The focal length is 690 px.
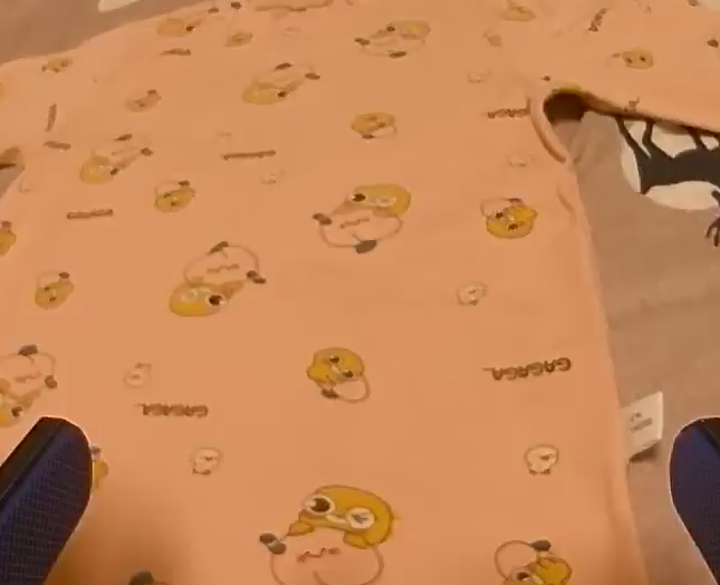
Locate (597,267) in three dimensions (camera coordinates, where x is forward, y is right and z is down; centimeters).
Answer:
(29.1, 10.5, -1.0)

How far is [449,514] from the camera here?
0.240 metres

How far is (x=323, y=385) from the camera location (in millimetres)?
282

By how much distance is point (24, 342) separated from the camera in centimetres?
32.5

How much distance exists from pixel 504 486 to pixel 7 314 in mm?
268

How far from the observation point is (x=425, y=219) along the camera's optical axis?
326 millimetres

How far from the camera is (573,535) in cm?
22.4

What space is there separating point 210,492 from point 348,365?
0.078 m

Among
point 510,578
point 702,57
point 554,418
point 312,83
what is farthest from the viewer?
point 312,83

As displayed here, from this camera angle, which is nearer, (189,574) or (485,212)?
(189,574)

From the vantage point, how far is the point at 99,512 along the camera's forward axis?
10.30 inches

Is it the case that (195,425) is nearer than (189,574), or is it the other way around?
(189,574)

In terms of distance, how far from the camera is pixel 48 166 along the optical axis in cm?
41.7

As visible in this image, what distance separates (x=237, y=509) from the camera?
254 millimetres

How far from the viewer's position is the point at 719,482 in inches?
3.73

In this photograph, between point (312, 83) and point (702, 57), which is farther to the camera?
point (312, 83)

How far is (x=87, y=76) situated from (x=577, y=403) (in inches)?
16.73

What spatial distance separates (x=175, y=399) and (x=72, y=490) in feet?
0.620

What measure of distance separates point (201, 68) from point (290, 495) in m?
0.320

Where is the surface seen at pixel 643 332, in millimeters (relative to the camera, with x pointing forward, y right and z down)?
(268, 117, 18)

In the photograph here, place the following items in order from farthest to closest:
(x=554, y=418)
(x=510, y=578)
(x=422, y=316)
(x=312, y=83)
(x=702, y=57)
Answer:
(x=312, y=83), (x=702, y=57), (x=422, y=316), (x=554, y=418), (x=510, y=578)

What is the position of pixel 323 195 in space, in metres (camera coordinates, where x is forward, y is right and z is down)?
(0.350, -0.019, -0.049)

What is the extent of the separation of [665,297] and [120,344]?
0.820 ft
